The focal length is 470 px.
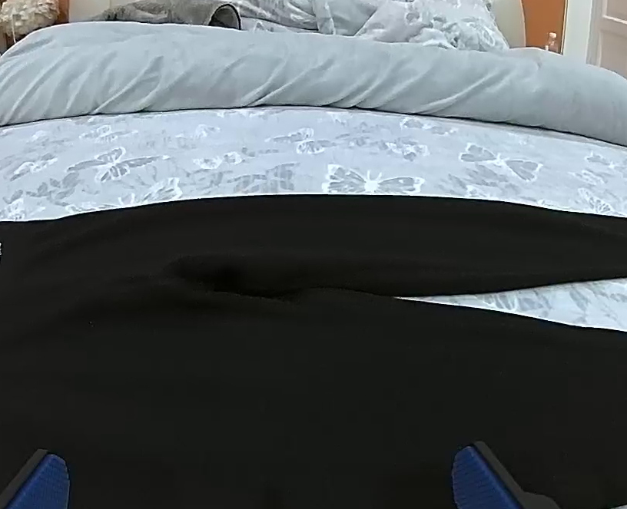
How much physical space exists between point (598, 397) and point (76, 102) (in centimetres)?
105.6

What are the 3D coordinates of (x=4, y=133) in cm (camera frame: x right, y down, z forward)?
(-67.9, -29.7, 87.8)

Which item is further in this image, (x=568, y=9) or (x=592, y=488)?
(x=568, y=9)

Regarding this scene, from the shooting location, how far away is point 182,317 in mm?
331

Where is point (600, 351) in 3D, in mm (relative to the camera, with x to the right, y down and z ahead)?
(237, 70, 330)

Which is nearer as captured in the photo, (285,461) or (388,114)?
(285,461)

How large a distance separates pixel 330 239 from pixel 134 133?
53.7 cm

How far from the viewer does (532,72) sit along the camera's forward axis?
906mm

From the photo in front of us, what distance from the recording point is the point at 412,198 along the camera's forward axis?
522 mm

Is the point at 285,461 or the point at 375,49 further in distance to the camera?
the point at 375,49

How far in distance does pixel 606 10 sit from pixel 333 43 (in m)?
1.829

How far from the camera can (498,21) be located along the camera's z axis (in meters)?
1.643

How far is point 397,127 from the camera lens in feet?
2.750

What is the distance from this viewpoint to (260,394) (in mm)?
281

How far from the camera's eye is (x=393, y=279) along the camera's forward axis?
0.385 m

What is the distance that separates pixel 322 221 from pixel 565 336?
0.821 feet

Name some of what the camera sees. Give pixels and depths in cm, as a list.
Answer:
- flat black fabric pants [260,365]: 30.0 cm
- grey duvet [306,77]: 91.7 cm

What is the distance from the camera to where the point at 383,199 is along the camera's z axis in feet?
1.696
